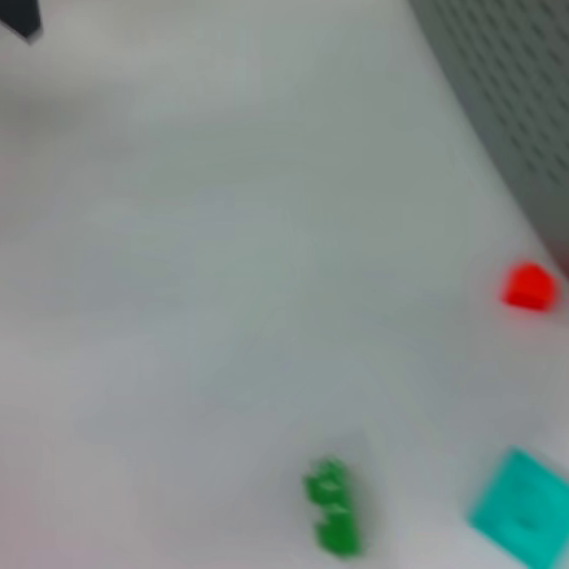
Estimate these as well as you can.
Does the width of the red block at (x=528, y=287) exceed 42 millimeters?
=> No
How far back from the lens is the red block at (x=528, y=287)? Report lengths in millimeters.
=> 309
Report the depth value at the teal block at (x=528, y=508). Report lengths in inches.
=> 11.3
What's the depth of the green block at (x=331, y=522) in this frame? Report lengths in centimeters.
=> 28.9
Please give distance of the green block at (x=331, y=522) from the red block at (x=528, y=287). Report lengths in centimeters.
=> 11.8
